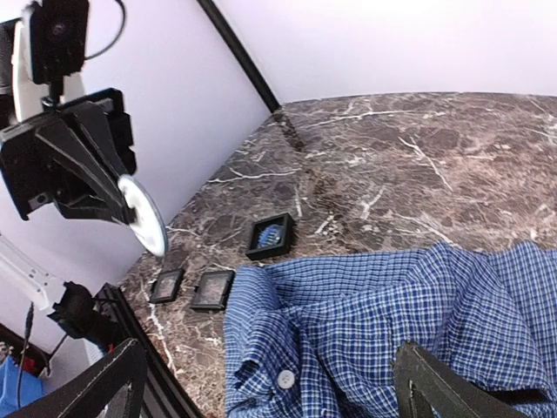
The spot at pixel [244, 374] is how far from the camera (centimeters)? -> 17.2 centimeters.
Farther one, the spot at pixel [165, 19] or the spot at pixel [108, 197]? -> The spot at pixel [165, 19].
Camera-wise, the spot at pixel [138, 111] or the spot at pixel [11, 246], which is closer? -> The spot at pixel [11, 246].
what is distance of the spot at pixel [82, 13] to the camera
(in centimeters) -> 11.2 centimeters.
Looking at this photo, what's the depth of the spot at pixel [288, 302] (centimeters)? -> 37.5 centimeters.
